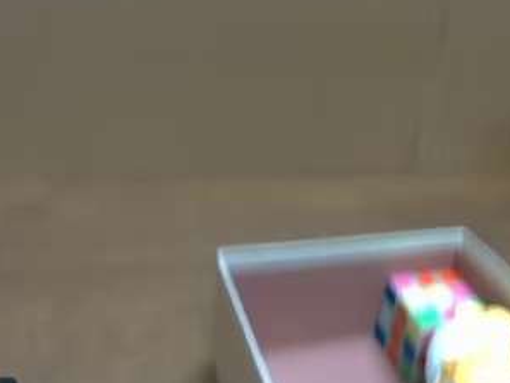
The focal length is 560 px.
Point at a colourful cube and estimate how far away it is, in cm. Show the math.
Location: (426, 294)
Edges: (385, 351), (451, 269)
Span in pixels = sqrt((451 - 385)^2 + (351 - 269)^2) = 105 px
Physical span: about 7.7 cm
Distance from the camera = focal length * physical span / span in pixels = 560 * 7.7 / 105 = 41.1 cm
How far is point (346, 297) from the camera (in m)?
0.400
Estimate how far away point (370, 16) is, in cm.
60.0
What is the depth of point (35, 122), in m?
0.554
